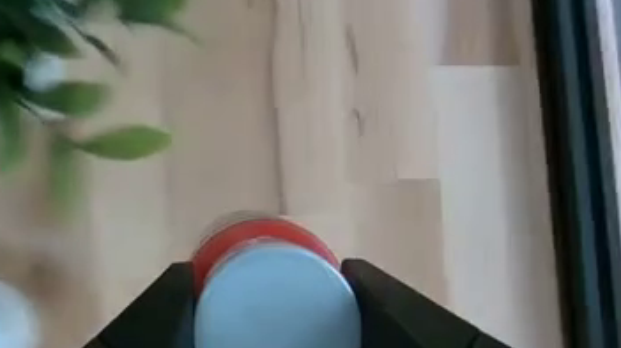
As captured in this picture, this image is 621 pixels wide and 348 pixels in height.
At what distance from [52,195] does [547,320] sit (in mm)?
235

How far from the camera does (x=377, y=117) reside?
28.0 centimetres

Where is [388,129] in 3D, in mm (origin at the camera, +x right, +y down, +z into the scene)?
(35, -21, 280)

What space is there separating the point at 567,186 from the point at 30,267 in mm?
247

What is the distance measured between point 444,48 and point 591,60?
65 mm

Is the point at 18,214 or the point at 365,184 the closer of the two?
the point at 18,214

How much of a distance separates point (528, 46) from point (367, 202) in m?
0.11

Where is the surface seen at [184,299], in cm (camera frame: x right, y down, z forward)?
(-1.9, 1.9, 8.6)

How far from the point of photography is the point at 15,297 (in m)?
0.23

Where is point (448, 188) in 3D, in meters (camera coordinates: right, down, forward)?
(0.063, 0.007, 0.283)

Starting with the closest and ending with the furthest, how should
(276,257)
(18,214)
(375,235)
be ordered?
(276,257)
(18,214)
(375,235)

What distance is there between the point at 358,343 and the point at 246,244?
0.082 feet

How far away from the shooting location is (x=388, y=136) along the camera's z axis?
28.0 centimetres

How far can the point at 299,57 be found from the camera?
276 mm

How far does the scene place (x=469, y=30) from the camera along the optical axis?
29.5 centimetres

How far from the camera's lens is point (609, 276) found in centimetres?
27.7

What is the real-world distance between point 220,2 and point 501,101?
14.2 centimetres

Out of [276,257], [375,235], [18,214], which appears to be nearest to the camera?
[276,257]

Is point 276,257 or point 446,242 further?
point 446,242

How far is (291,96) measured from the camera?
0.894 feet

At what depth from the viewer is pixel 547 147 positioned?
0.29 meters

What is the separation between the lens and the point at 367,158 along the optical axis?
0.908 ft
